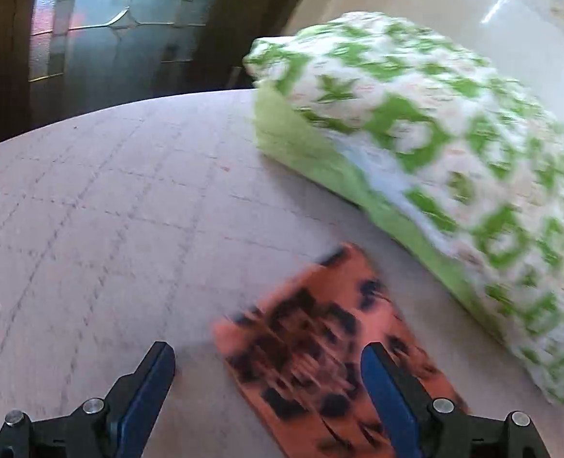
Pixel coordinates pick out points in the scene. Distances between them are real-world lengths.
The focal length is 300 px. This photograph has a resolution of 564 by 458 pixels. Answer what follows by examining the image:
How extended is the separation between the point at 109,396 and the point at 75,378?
42 mm

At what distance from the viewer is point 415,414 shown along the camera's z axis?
0.221 feet

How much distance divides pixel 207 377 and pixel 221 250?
7.5 centimetres

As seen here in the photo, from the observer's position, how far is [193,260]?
0.157 metres

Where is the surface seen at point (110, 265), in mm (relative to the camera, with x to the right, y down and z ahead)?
(-87, 17, 134)

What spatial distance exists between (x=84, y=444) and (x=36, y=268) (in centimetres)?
10.5

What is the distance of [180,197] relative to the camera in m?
0.184

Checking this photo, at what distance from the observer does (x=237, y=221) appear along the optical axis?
0.190 m

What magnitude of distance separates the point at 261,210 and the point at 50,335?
15.2 cm

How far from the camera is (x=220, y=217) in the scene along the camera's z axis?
0.186m

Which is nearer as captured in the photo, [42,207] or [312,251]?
[42,207]

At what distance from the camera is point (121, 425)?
0.058 m

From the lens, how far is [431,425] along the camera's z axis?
0.208ft

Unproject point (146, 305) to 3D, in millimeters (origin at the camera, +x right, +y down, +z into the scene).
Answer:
(-65, 35, 129)

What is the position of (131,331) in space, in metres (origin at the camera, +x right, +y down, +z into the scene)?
(-0.068, 0.045, 0.117)

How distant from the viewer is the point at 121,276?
13.3cm

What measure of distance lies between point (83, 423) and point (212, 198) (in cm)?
15.8

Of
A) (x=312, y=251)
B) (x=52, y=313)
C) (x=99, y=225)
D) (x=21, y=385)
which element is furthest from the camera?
(x=312, y=251)

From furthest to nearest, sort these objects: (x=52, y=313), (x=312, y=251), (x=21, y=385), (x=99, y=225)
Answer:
(x=312, y=251)
(x=99, y=225)
(x=52, y=313)
(x=21, y=385)

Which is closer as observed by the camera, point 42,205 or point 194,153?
point 42,205

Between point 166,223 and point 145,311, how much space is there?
5.8 cm

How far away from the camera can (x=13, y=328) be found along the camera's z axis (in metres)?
0.089

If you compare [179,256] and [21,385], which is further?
[179,256]
